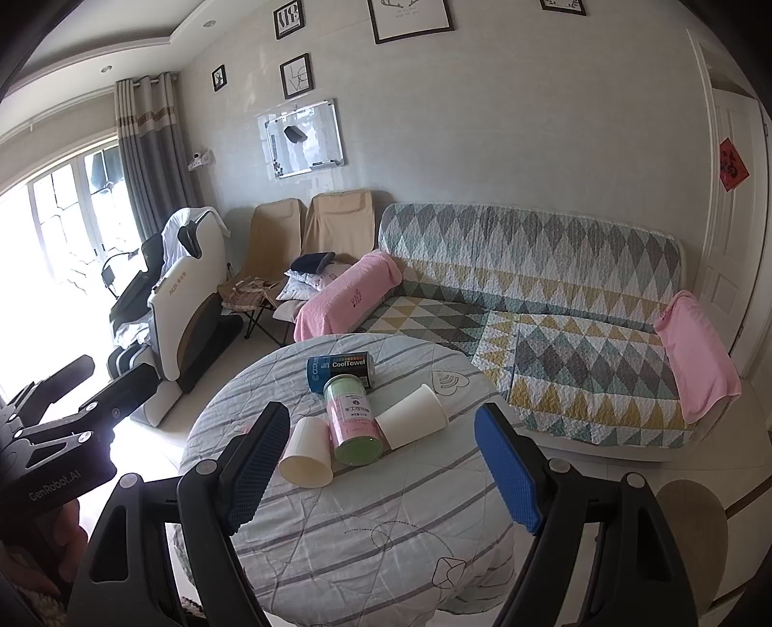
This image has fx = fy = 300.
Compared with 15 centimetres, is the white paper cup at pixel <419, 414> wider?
No

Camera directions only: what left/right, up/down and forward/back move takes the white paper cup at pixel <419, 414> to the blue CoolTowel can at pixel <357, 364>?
Left: 9.2 centimetres, up: 5.9 centimetres, forward: 10.1 centimetres

